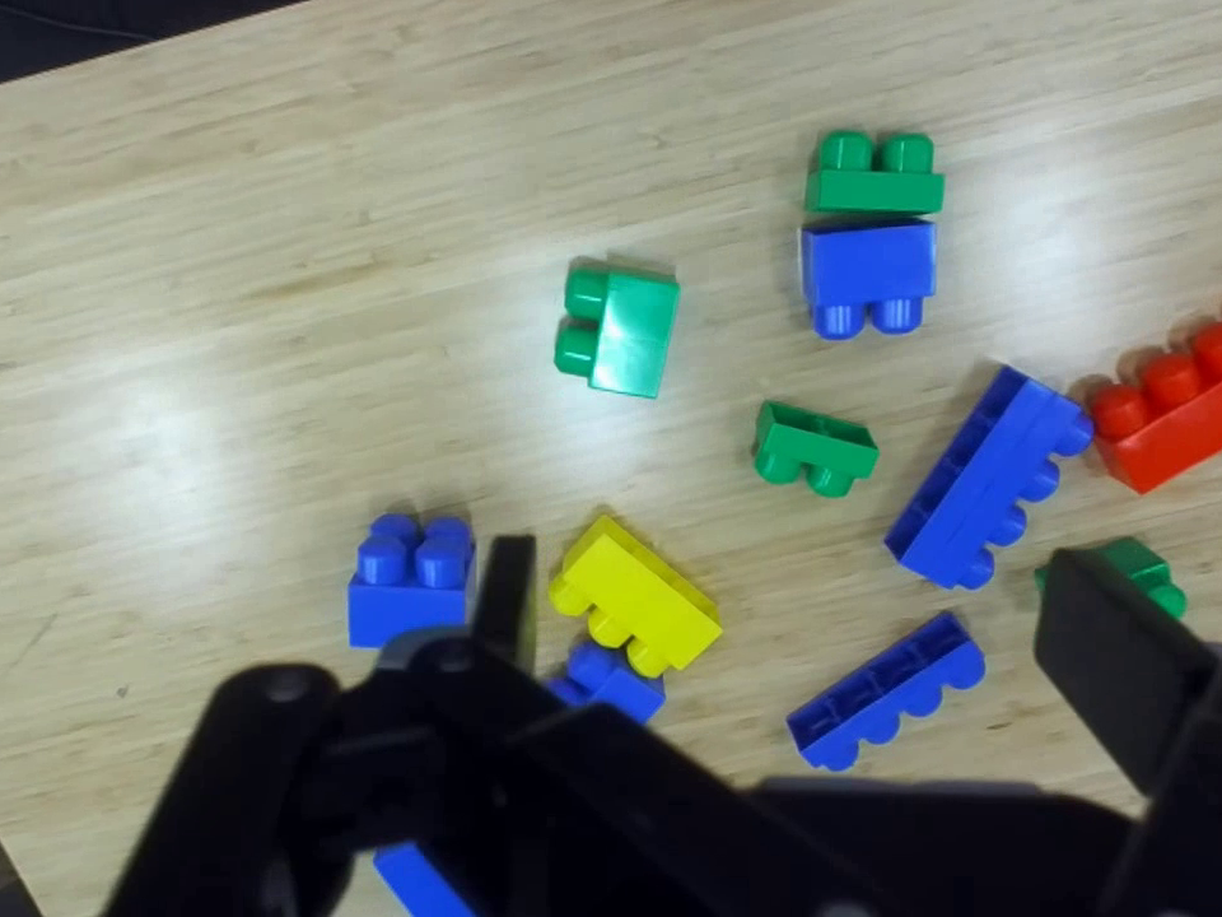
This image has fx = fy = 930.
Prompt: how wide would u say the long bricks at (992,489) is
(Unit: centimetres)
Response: 5.1 cm.

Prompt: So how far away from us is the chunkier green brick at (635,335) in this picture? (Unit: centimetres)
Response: 49.1 cm.

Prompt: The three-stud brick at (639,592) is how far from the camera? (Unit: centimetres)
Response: 54.3 cm.

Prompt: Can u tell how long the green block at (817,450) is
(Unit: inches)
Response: 2.7 in.

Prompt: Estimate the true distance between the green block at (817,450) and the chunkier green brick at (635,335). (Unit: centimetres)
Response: 11.9 cm.

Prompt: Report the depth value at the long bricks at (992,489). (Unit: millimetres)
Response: 530 mm.

